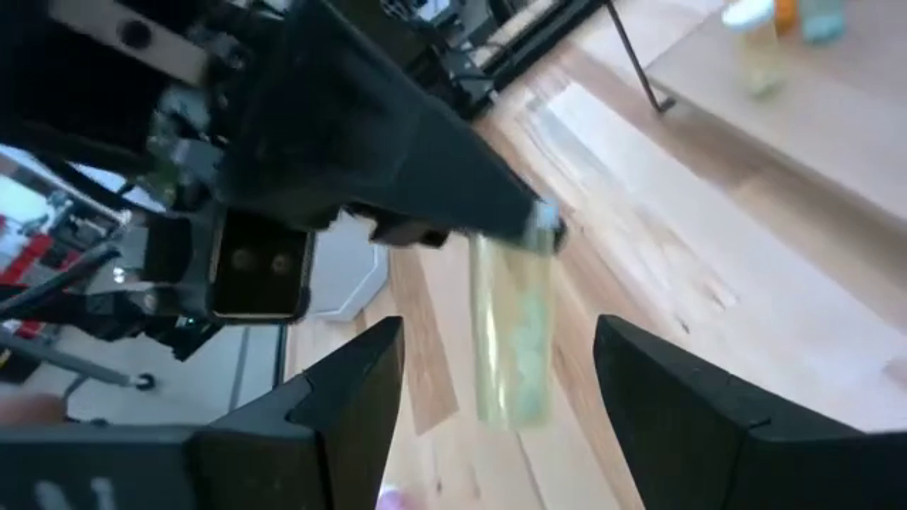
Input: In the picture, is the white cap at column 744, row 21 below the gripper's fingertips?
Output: No.
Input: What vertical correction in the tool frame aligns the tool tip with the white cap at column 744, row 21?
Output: Moving 0.09 m up aligns it.
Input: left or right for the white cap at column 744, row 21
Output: Right, judging by the image.
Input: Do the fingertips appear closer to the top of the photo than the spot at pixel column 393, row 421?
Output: Yes.
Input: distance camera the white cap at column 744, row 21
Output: It's about 0.28 m away.
